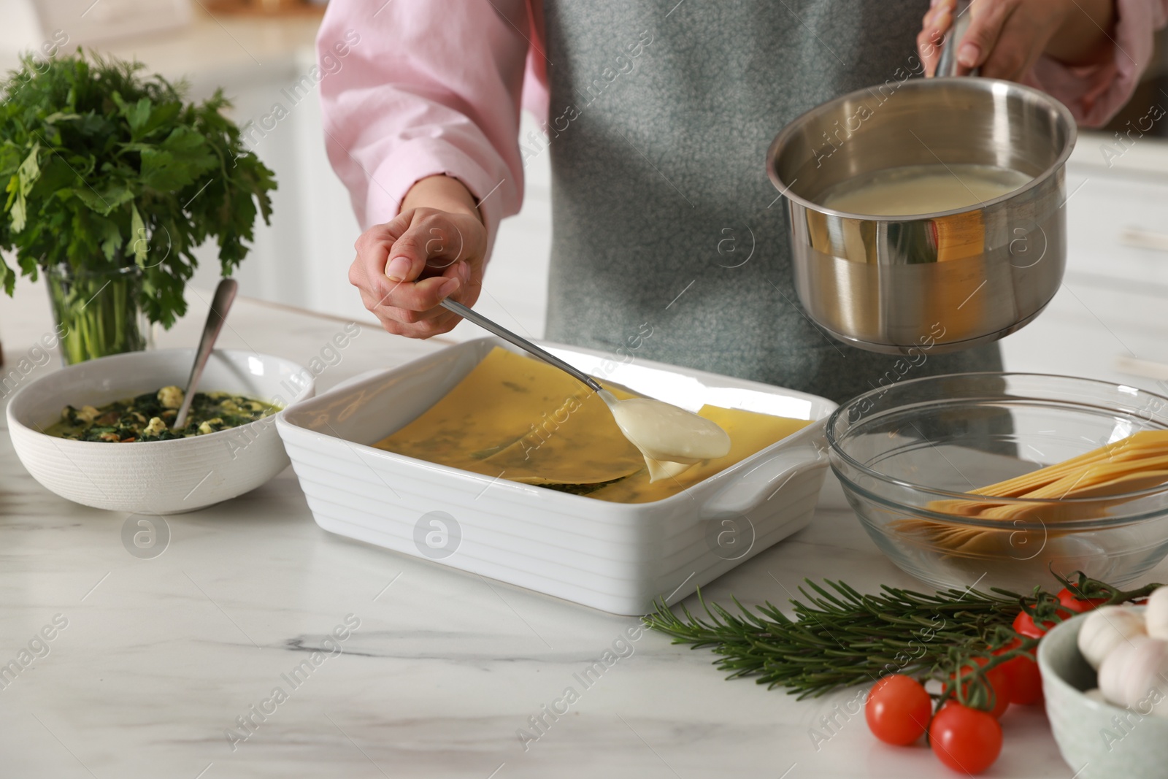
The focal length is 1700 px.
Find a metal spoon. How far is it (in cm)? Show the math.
Pixel: (607, 397)
Edges: (447, 299), (720, 455)
Apparent size = √((720 − 447)² + (455 − 299)²) = 314 px
Actual size ≈ 16.5 cm
Distance from the camera = focal length × actual size ÷ apparent size = 1700 × 16.5 ÷ 314 = 89.3 cm
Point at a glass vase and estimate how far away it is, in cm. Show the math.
Pixel: (97, 311)
Edges: (46, 271), (144, 348)
Apparent size = √((144 − 46)² + (348 − 271)²) = 125 px
Actual size ≈ 7.9 cm
Distance from the camera = focal length × actual size ÷ apparent size = 1700 × 7.9 ÷ 125 = 107.4 cm
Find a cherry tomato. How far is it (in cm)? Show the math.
Pixel: (898, 709)
Edges: (898, 674), (898, 745)
Apparent size = 745 − 674 = 71 px
Actual size ≈ 3.1 cm
Distance from the camera = focal length × actual size ÷ apparent size = 1700 × 3.1 ÷ 71 = 74.2 cm
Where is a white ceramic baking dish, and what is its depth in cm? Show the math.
Pixel: (543, 515)
Edges: (296, 469), (815, 506)
Apparent size = √((815 − 296)² + (506 − 469)²) = 520 px
Actual size ≈ 26.1 cm
Distance from the camera = focal length × actual size ÷ apparent size = 1700 × 26.1 ÷ 520 = 85.3 cm
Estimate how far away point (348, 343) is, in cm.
123.0
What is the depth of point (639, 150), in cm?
112.0
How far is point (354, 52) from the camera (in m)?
1.097
